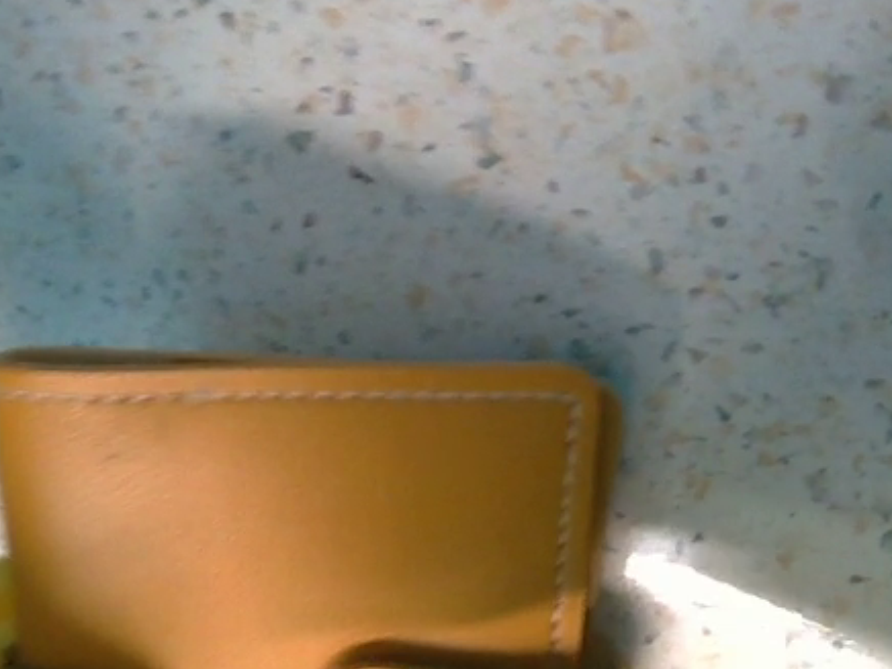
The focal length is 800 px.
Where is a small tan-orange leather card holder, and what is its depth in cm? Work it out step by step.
Location: (240, 532)
Edges: (17, 618), (584, 635)
Size in pixels = √((584 - 17)² + (635 - 618)²) = 567 px
Actual size ≈ 7.3 cm
Distance from the camera = focal length × actual size / size in pixels = 800 × 7.3 / 567 = 10.3 cm
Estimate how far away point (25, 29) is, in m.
0.140
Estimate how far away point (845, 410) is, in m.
0.095
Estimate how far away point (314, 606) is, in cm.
10.4
